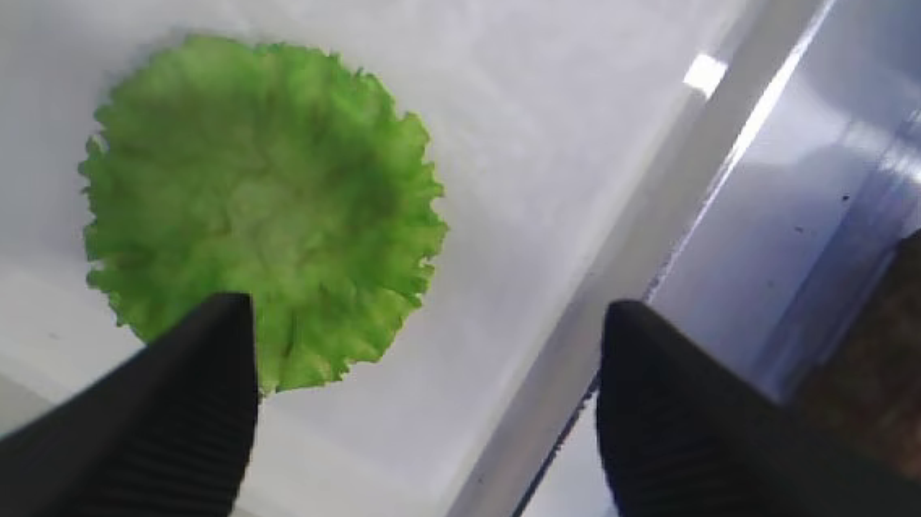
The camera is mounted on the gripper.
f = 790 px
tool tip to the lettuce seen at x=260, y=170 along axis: 5.1 inches
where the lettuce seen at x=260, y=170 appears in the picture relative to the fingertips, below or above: Above
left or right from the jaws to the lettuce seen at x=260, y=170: Left
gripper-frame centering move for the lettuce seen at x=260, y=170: 2.2 inches to the left; 0.9 inches down
